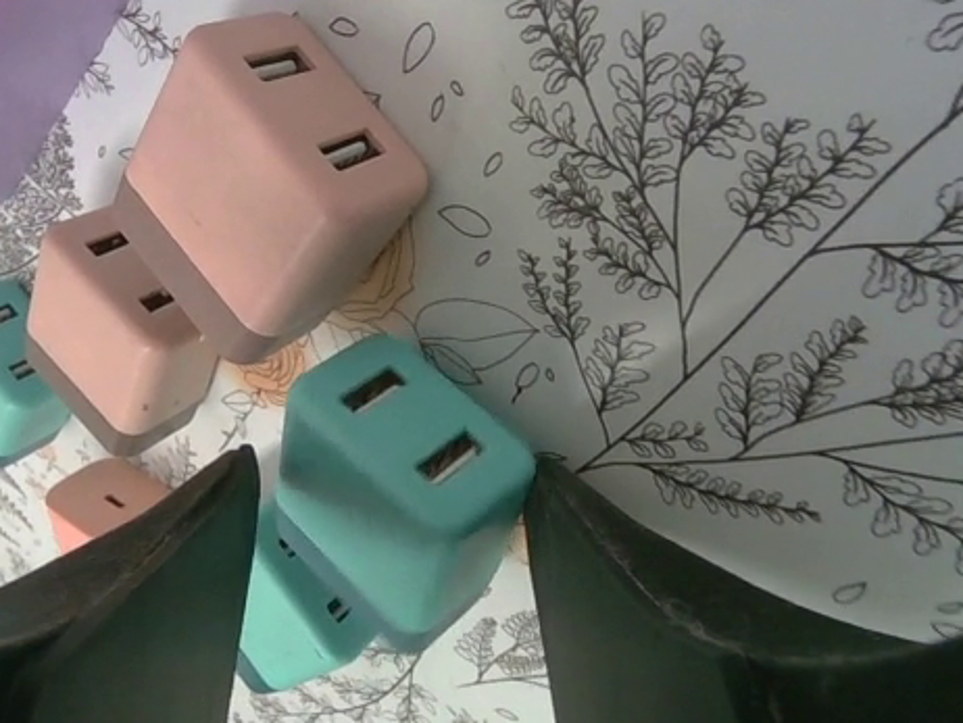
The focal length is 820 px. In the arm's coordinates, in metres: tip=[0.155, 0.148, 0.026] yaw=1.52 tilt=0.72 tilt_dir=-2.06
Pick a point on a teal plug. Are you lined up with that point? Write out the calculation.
Teal plug: pixel (405, 455)
Where the gripper would land if lowered straight down: (390, 474)
Offset right in the picture ≈ 0.007 m
Offset up in the picture ≈ 0.012 m
Picture right, in the arm's axes = (cos(yaw), sin(yaw)) = (cos(1.52), sin(1.52)) = (0.051, 0.999)
Picture up, in the arm's axes = (-sin(yaw), cos(yaw)) = (-0.999, 0.051)
Move = offset right × picture right + offset up × picture up = 0.007 × (0.051, 0.999) + 0.012 × (-0.999, 0.051) = (-0.012, 0.008) m
Goal = tip + move = (0.155, 0.148) + (-0.012, 0.008) = (0.143, 0.156) m
Length of the move = √((-0.012)² + 0.008²) = 0.014 m
Lined up (within 0.02 m)? 0.014 < 0.02, so yes
